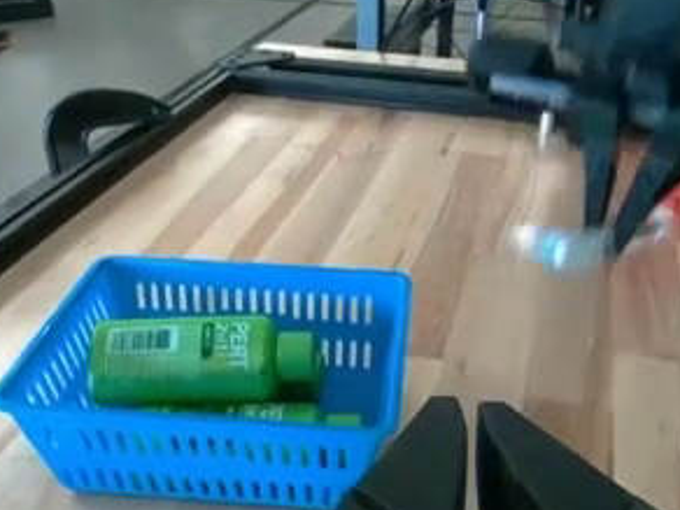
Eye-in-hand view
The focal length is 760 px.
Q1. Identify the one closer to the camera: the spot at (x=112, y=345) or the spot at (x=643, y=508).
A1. spot at (x=643, y=508)

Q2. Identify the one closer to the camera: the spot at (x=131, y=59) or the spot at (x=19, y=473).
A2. spot at (x=19, y=473)

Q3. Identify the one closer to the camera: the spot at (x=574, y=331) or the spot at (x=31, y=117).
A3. spot at (x=574, y=331)

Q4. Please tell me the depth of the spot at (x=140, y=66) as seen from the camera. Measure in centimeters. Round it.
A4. 384

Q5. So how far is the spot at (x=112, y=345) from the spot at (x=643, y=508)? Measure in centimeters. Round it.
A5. 30

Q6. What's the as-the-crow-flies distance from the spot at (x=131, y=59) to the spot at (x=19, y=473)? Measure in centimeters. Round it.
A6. 389

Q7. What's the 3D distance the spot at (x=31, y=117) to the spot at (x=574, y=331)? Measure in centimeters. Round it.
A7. 320

